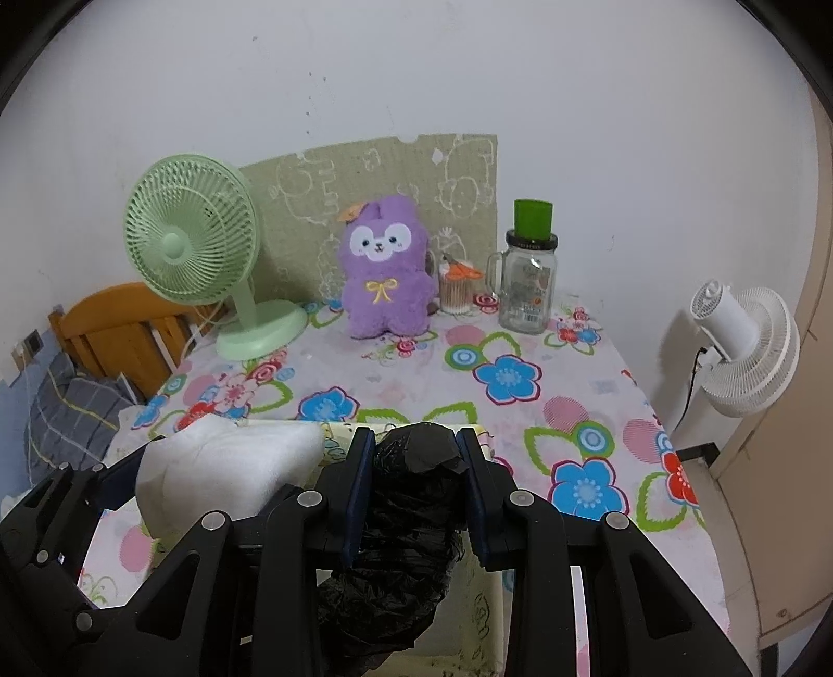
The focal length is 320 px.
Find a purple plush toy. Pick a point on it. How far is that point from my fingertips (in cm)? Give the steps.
Where the fingertips would meet: at (416, 445), depth: about 12.9 cm
Purple plush toy: at (389, 287), depth: about 43.3 cm
Ahead = object depth - fingertip depth = 43.3 - 12.9 = 30.4 cm
Right of the fingertips: about -3.5 cm
Down from the fingertips: about -13.1 cm
Straight-line distance = sqrt(ahead^2 + right^2 + down^2) = sqrt(30.4^2 + (-3.5)^2 + (-13.1)^2) = 33.3 cm
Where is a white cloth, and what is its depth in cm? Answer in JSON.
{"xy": [227, 466], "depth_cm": 10.4}
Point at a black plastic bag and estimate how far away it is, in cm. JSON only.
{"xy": [374, 607], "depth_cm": 8.3}
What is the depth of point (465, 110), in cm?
38.4
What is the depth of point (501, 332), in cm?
45.4
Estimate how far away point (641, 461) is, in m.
0.250
